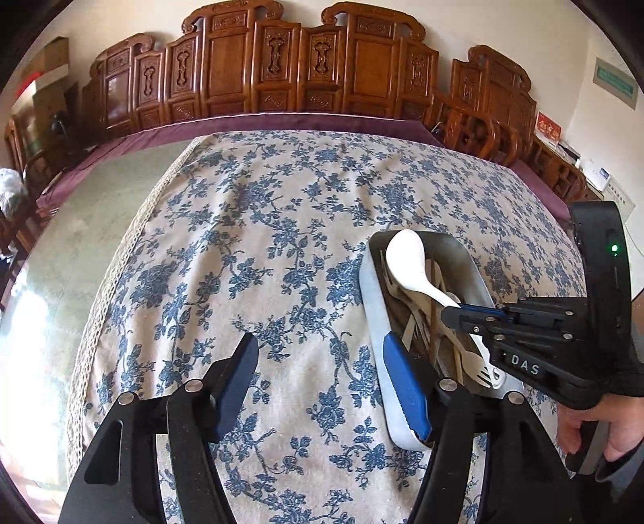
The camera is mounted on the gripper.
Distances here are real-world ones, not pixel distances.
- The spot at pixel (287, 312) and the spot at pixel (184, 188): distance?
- approx. 30.4 centimetres
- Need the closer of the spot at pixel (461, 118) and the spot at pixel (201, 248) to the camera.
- the spot at pixel (201, 248)
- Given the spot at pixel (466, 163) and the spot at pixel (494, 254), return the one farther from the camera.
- the spot at pixel (466, 163)
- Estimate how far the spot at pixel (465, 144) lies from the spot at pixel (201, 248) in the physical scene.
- approx. 102.2 centimetres
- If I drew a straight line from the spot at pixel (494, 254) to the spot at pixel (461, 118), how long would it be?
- approx. 80.5 centimetres
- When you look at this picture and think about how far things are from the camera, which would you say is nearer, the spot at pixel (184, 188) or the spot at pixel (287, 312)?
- the spot at pixel (287, 312)
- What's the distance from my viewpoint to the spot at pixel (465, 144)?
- approx. 78.4 centimetres
